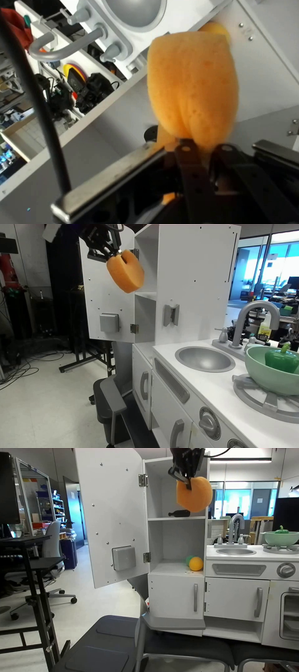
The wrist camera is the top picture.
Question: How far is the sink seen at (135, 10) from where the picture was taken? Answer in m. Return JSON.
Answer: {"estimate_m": 0.471}

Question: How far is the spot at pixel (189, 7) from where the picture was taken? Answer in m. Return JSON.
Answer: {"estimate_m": 0.399}

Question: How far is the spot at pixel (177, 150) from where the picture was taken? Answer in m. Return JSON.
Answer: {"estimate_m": 0.126}

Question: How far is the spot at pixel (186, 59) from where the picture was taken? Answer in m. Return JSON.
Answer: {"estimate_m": 0.137}

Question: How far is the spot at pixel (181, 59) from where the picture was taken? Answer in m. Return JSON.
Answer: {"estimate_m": 0.138}

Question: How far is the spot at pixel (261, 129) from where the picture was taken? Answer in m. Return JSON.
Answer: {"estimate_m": 0.493}

